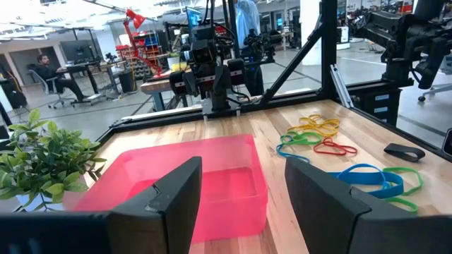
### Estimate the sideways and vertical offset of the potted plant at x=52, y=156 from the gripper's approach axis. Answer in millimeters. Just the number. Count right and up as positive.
[-274, -99]

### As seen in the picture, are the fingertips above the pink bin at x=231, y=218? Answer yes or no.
Yes.

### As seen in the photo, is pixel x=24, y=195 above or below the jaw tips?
Below.

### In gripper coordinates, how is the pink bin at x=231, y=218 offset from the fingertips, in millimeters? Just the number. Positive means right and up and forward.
[-6, -145, 131]

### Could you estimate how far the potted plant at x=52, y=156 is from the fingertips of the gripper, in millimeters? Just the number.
357

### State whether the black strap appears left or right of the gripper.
right

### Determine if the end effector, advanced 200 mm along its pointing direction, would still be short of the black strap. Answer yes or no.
Yes.

